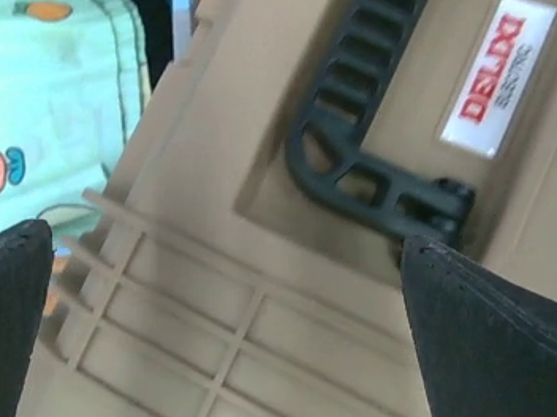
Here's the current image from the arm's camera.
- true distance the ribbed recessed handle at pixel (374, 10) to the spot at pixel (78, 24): 0.303 m.
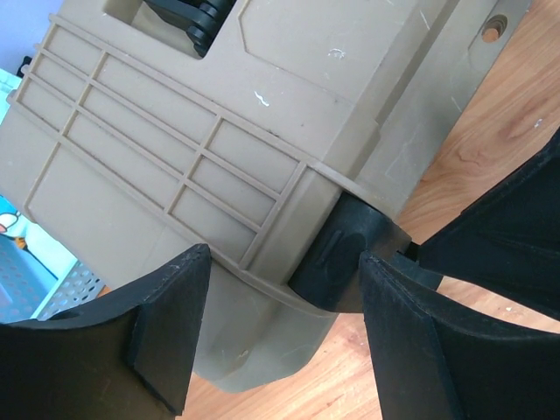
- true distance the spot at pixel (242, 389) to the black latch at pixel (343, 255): 0.088 m.
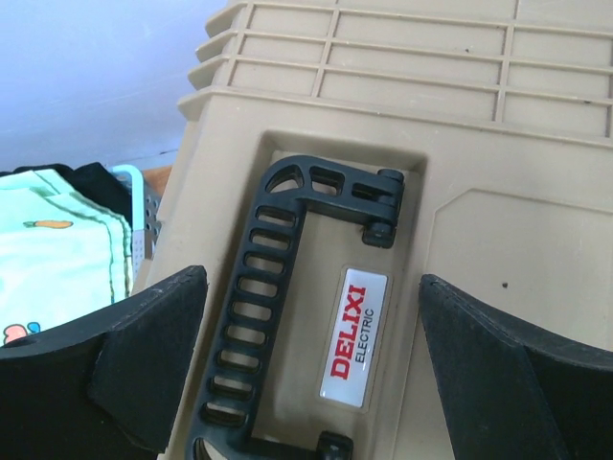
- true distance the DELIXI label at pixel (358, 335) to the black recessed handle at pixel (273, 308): 0.038 m.
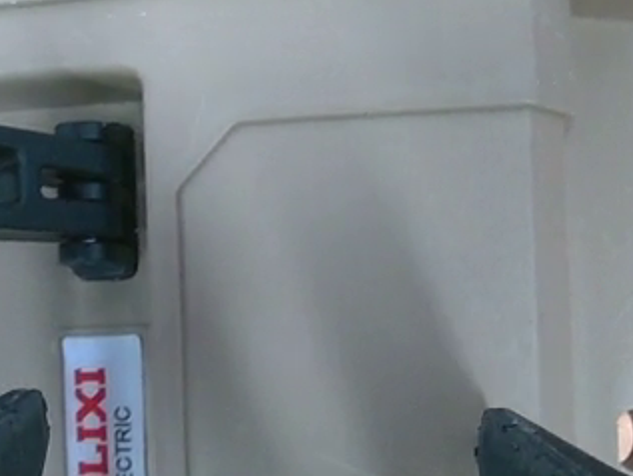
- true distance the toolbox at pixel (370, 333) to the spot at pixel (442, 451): 0.027 m.
